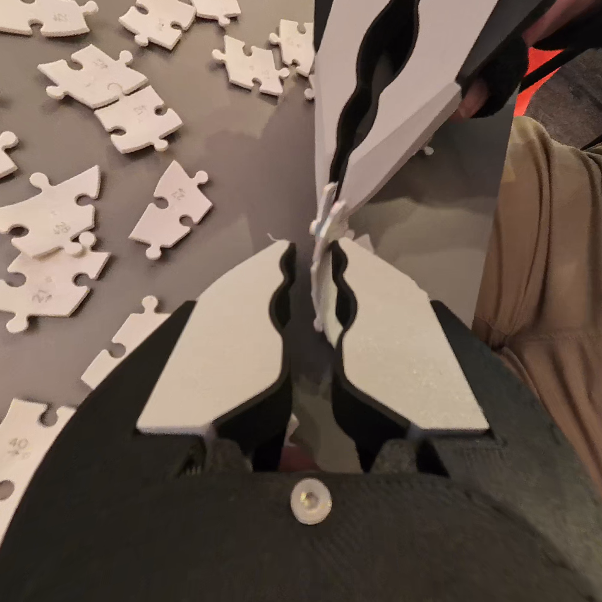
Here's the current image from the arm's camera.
[request] Depth reading at the surface at (298, 31)? Use millimetres. Format: JSON
[reply] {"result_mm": 181}
[request] Which is closer: the surface at (81, 369), the surface at (461, 416)? Format: JSON
[reply] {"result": "surface at (461, 416)"}
[request] At what distance from the camera does the surface at (356, 432) appear? Use millimetres. Format: JSON
[reply] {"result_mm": 75}
[request] How far away from the viewer does the surface at (293, 216) sit? Use millimetres. Format: JSON
[reply] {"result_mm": 167}
[request] In terms of distance to the camera, which is greater: the surface at (358, 454) or the surface at (90, 438)? Format: JSON
[reply] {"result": "surface at (358, 454)"}
